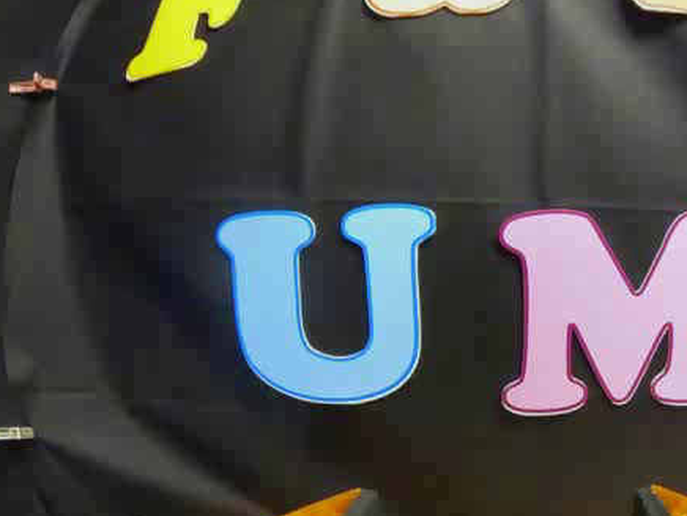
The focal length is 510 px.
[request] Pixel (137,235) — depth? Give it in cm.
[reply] About 81.0 cm.
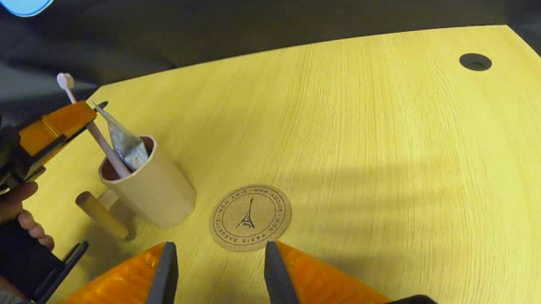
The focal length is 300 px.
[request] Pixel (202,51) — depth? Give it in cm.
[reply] About 58.8 cm.
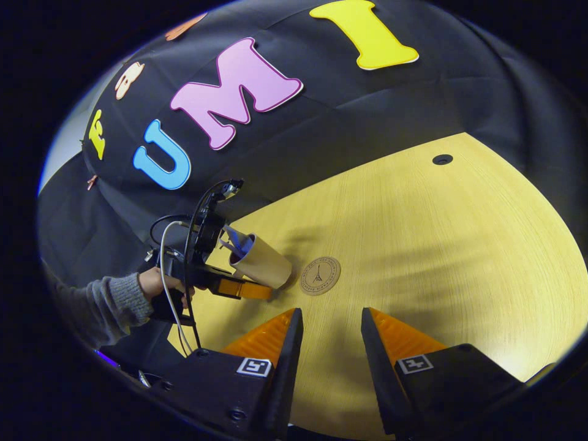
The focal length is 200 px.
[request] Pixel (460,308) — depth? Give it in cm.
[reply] About 14.3 cm.
